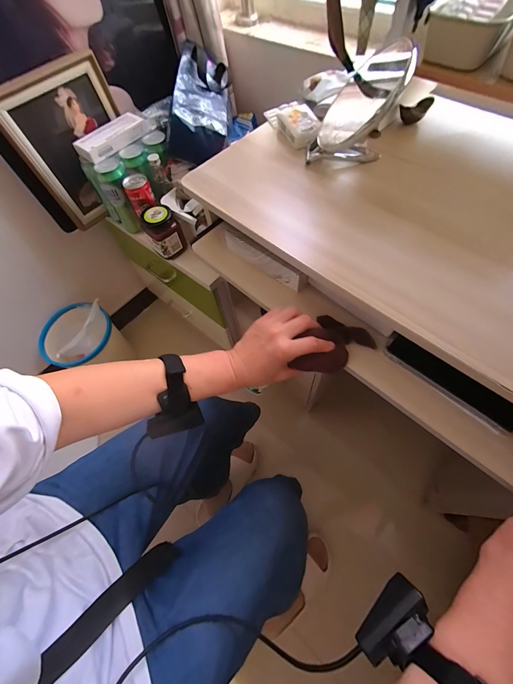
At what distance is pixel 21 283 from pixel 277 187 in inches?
32.15

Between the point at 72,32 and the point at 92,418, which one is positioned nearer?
the point at 92,418

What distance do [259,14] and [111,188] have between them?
0.709 meters

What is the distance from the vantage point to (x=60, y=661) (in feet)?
0.925

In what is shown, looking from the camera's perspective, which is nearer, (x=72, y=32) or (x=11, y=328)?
(x=72, y=32)

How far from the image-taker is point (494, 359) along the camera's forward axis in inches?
11.84

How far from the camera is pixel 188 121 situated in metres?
0.629

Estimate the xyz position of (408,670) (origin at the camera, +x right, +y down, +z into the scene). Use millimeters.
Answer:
(121, 260, 229)

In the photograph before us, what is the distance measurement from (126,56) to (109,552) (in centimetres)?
143.4

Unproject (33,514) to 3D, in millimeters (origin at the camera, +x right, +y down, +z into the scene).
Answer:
(-304, 234, 393)

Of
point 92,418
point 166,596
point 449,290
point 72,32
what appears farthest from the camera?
point 72,32

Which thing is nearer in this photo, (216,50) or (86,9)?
(86,9)

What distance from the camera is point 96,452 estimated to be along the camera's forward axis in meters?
0.479

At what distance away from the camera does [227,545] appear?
426mm

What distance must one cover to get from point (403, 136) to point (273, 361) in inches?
19.57

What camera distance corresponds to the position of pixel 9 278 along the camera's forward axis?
824mm

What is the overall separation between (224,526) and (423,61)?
2.509 feet

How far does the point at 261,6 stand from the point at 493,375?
44.62 inches

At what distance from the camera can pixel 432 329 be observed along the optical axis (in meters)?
0.323

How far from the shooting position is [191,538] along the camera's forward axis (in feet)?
1.533

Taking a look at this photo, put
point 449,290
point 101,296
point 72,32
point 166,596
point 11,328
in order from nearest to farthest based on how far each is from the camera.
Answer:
point 449,290 → point 166,596 → point 72,32 → point 11,328 → point 101,296

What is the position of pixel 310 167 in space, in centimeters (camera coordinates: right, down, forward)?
(8.9, -28.8, 47.7)

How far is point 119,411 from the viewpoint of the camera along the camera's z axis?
31.0 centimetres
